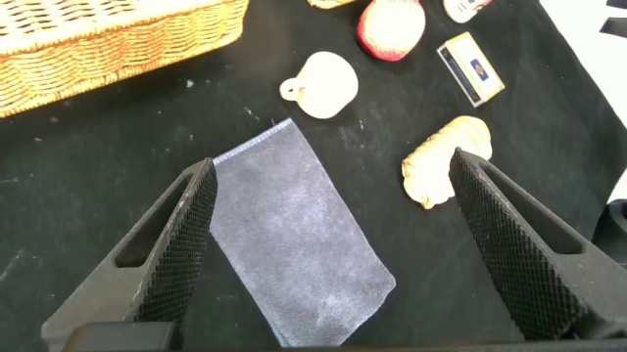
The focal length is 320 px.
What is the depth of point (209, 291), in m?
0.234
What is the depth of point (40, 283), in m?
0.194
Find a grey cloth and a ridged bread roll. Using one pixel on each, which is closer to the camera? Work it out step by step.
Grey cloth: at (318, 282), depth ≈ 25.6 cm
Ridged bread roll: at (464, 133), depth ≈ 35.8 cm
Compare the depths: 25.6 < 35.8
Closer to the camera: grey cloth
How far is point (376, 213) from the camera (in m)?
0.314
